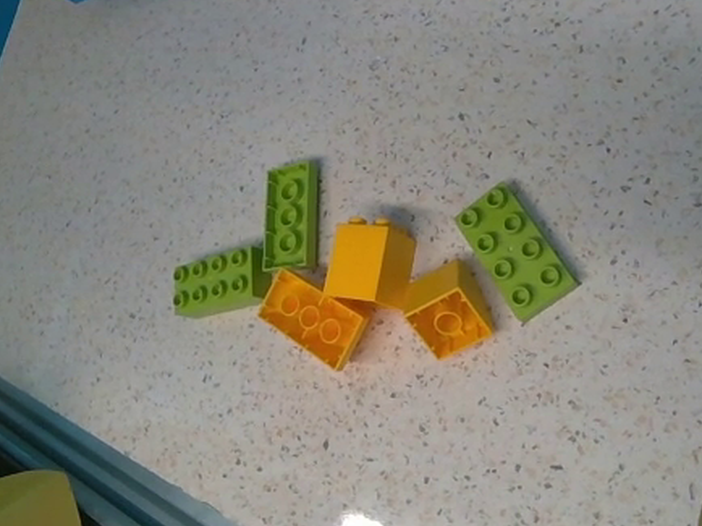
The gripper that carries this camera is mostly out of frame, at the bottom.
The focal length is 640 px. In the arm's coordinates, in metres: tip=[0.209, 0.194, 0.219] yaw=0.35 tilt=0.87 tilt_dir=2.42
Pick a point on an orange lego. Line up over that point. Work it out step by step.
Orange lego: pixel (327, 326)
Spot straight below the gripper: (630, 466)
Offset right in the image ~ -0.140 m
Offset up in the image ~ 0.070 m
Image right, in the arm's axes = (cos(yaw), sin(yaw)) = (cos(0.35), sin(0.35)) = (0.939, 0.343)
Image up, in the arm's axes = (-sin(yaw), cos(yaw)) = (-0.343, 0.939)
Move = offset right * image right + offset up * image up = -0.140 * (0.939, 0.343) + 0.070 * (-0.343, 0.939) = (-0.155, 0.018) m
Target = tip + move = (0.209, 0.194) + (-0.155, 0.018) = (0.054, 0.212) m
Length of the move = sqrt((-0.155)**2 + 0.018**2) = 0.156 m
Lined up to begin with (within 0.02 m)? 0.156 >= 0.02, so no
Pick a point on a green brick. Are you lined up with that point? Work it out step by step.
Green brick: pixel (290, 219)
Spot straight below the gripper: (630, 466)
Offset right in the image ~ -0.175 m
Offset up in the image ~ 0.141 m
Image right, in the arm's axes = (cos(yaw), sin(yaw)) = (cos(0.35), sin(0.35)) = (0.939, 0.343)
Image up, in the arm's axes = (-sin(yaw), cos(yaw)) = (-0.343, 0.939)
Move = offset right * image right + offset up * image up = -0.175 * (0.939, 0.343) + 0.141 * (-0.343, 0.939) = (-0.213, 0.072) m
Target = tip + move = (0.209, 0.194) + (-0.213, 0.072) = (-0.004, 0.266) m
Length of the move = sqrt((-0.213)**2 + 0.072**2) = 0.225 m
Lined up (within 0.02 m)? 0.225 >= 0.02, so no
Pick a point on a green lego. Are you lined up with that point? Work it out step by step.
Green lego: pixel (528, 269)
Spot straight below the gripper: (630, 466)
Offset right in the image ~ -0.034 m
Offset up in the image ~ 0.088 m
Image right, in the arm's axes = (cos(yaw), sin(yaw)) = (cos(0.35), sin(0.35)) = (0.939, 0.343)
Image up, in the arm's axes = (-sin(yaw), cos(yaw)) = (-0.343, 0.939)
Move = offset right * image right + offset up * image up = -0.034 * (0.939, 0.343) + 0.088 * (-0.343, 0.939) = (-0.062, 0.071) m
Target = tip + move = (0.209, 0.194) + (-0.062, 0.071) = (0.147, 0.265) m
Length of the move = sqrt((-0.062)**2 + 0.071**2) = 0.094 m
Lined up (within 0.02 m)? 0.094 >= 0.02, so no
